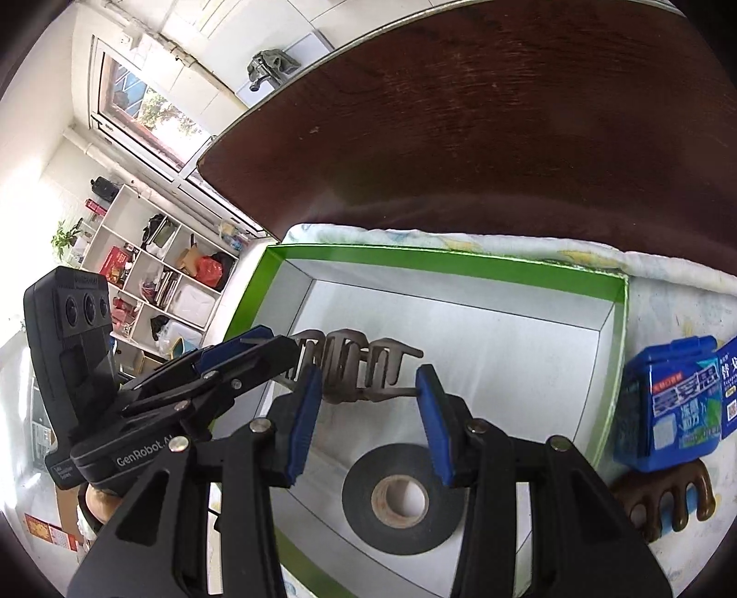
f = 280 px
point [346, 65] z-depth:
102 mm
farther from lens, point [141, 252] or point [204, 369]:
Point [141, 252]
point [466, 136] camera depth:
122 mm
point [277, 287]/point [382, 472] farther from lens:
Point [277, 287]
